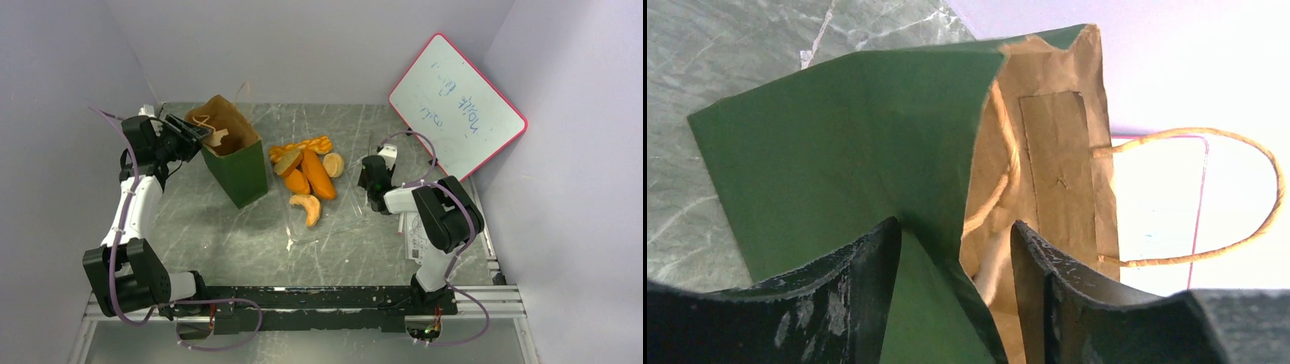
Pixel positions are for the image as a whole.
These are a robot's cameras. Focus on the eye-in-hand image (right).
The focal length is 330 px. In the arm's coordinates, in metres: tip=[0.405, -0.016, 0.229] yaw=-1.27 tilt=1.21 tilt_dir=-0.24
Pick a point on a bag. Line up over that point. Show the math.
Bag: at (836, 151)
Going straight down, the gripper lands at: (754, 209)
Error right in the picture ≈ -0.026 m (measured in the arm's xy plane; from this camera angle, the point appears right of the landing spot)
Error up in the picture ≈ 0.033 m
Picture right, in the arm's axes = (cos(yaw), sin(yaw)) = (cos(-1.27), sin(-1.27)) = (0.296, -0.955)
Picture up, in the arm's axes = (-sin(yaw), cos(yaw)) = (0.955, 0.296)
Move = error right · picture right + error up · picture up = -0.026 · (0.296, -0.955) + 0.033 · (0.955, 0.296) = (0.024, 0.035) m
Goal = tip + move = (0.405, -0.016) + (0.024, 0.035) = (0.429, 0.019) m
Length of the move = √(0.024² + 0.035²) = 0.042 m
Lined up to begin with (within 0.02 m)? 0.042 ≥ 0.02, so no
